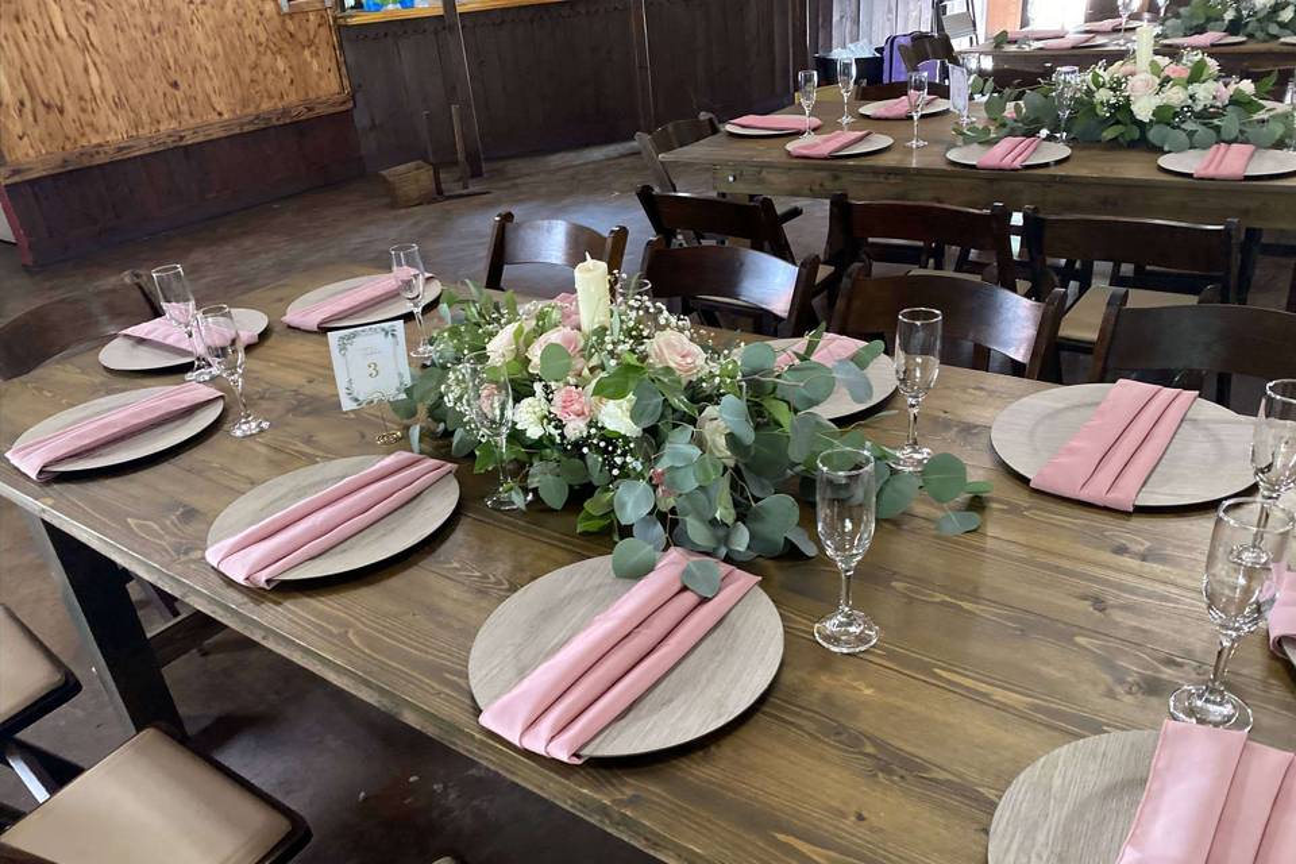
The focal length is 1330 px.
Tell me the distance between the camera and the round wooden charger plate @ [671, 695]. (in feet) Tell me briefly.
4.5 ft.

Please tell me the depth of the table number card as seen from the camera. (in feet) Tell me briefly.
Roughly 6.5 ft.

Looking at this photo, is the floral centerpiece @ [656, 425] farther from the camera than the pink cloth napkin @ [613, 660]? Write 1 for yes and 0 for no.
1

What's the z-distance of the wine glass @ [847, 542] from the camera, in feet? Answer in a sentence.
I'd estimate 4.6 ft.

